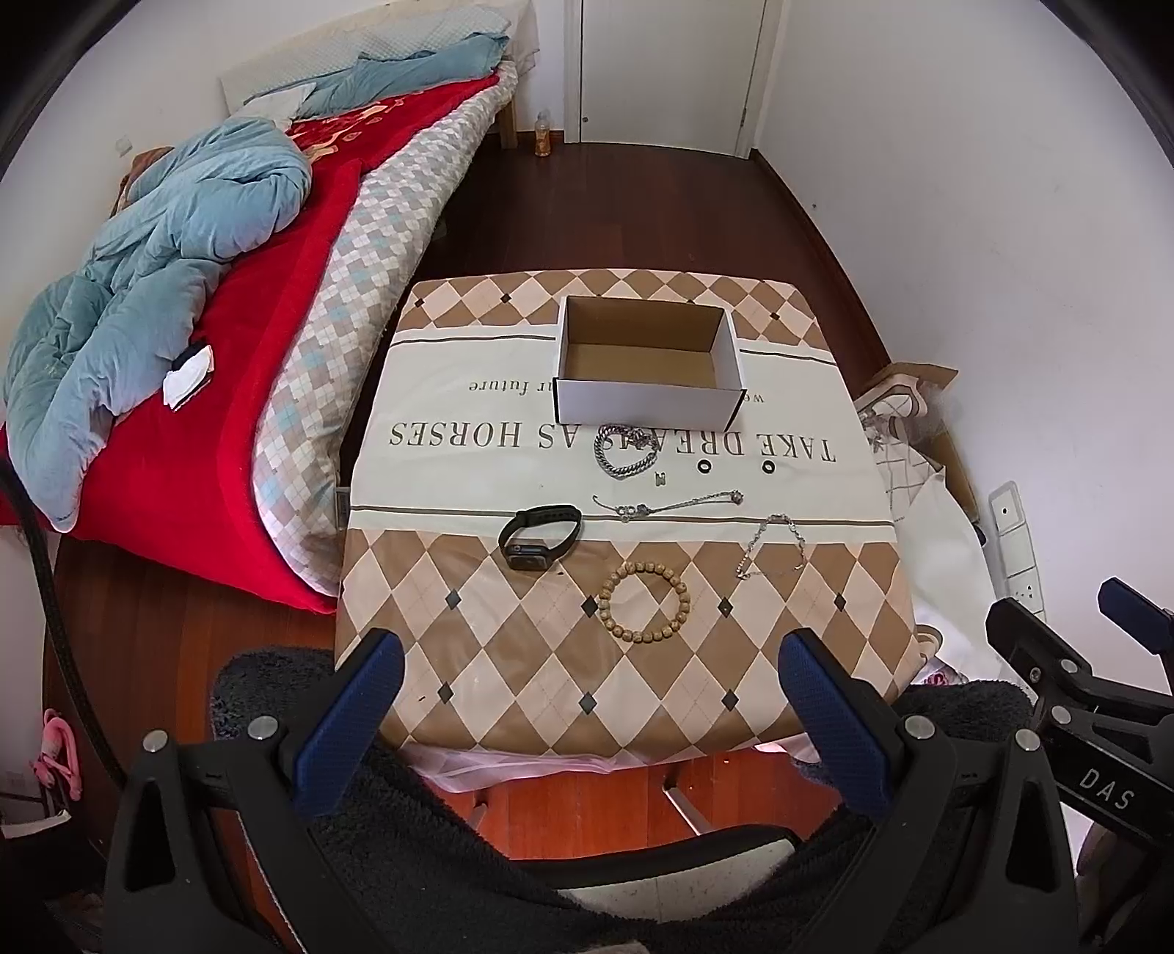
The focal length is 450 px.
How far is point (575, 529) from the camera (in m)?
0.394
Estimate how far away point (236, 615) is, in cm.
79.7
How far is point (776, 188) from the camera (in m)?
1.567
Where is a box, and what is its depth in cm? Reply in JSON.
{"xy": [637, 362], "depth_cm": 49.5}
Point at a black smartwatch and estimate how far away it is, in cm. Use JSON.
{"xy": [536, 558], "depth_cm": 37.5}
